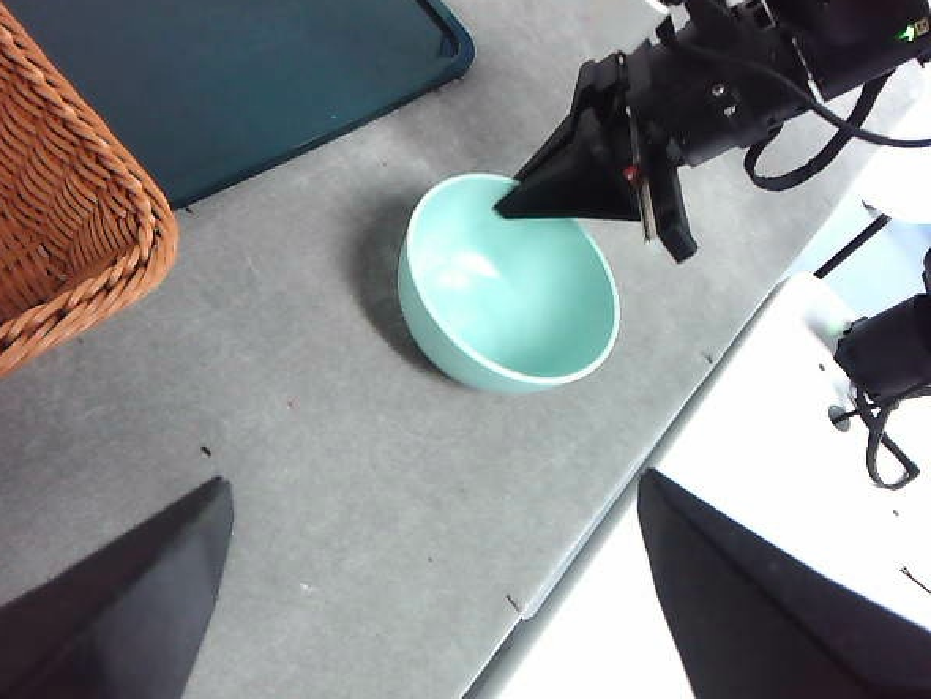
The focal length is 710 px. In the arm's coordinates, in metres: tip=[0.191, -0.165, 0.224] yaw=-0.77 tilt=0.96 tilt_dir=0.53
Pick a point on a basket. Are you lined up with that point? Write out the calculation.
Basket: pixel (16, 180)
Where the gripper would land if it went straight down: (256, 647)
Error right in the picture ~ -0.128 m
Error up in the picture ~ 0.170 m
Picture right, in the arm's axes = (cos(yaw), sin(yaw)) = (cos(-0.77), sin(-0.77)) = (0.718, -0.696)
Picture up, in the arm's axes = (-sin(yaw), cos(yaw)) = (0.696, 0.718)
Move = error right * picture right + error up * picture up = -0.128 * (0.718, -0.696) + 0.170 * (0.696, 0.718) = (0.026, 0.211) m
Target = tip + move = (0.191, -0.165) + (0.026, 0.211) = (0.217, 0.046) m
Length of the move = sqrt(0.026**2 + 0.211**2) = 0.213 m
Lined up (within 0.02 m)? 0.213 >= 0.02, so no
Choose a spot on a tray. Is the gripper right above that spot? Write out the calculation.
Tray: pixel (223, 52)
Where the gripper would land if it went straight down: (256, 647)
Error right in the picture ~ -0.060 m
Error up in the picture ~ 0.299 m
Picture right, in the arm's axes = (cos(yaw), sin(yaw)) = (cos(-0.77), sin(-0.77)) = (0.718, -0.696)
Picture up, in the arm's axes = (-sin(yaw), cos(yaw)) = (0.696, 0.718)
Move = error right * picture right + error up * picture up = -0.060 * (0.718, -0.696) + 0.299 * (0.696, 0.718) = (0.165, 0.256) m
Target = tip + move = (0.191, -0.165) + (0.165, 0.256) = (0.356, 0.091) m
Length of the move = sqrt(0.165**2 + 0.256**2) = 0.305 m
Lined up (within 0.02 m)? 0.305 >= 0.02, so no
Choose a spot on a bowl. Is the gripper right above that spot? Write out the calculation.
Bowl: pixel (508, 280)
Where the gripper would land if it went straight down: (256, 647)
Error right in the picture ~ 0.118 m
Error up in the picture ~ 0.199 m
Picture right, in the arm's axes = (cos(yaw), sin(yaw)) = (cos(-0.77), sin(-0.77)) = (0.718, -0.696)
Picture up, in the arm's axes = (-sin(yaw), cos(yaw)) = (0.696, 0.718)
Move = error right * picture right + error up * picture up = 0.118 * (0.718, -0.696) + 0.199 * (0.696, 0.718) = (0.223, 0.061) m
Target = tip + move = (0.191, -0.165) + (0.223, 0.061) = (0.414, -0.104) m
Length of the move = sqrt(0.223**2 + 0.061**2) = 0.231 m
Lined up (within 0.02 m)? 0.231 >= 0.02, so no
